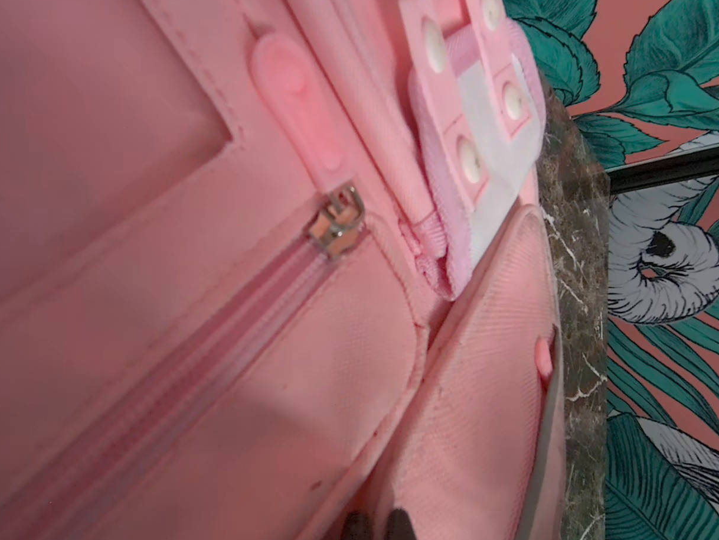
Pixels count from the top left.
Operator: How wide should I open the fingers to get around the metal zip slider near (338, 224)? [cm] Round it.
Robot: 1 centimetre
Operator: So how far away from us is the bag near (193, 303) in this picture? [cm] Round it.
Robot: 7 centimetres
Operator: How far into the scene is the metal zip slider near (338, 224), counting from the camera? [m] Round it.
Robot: 0.09 metres
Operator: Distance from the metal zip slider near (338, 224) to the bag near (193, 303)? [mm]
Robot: 36 millimetres
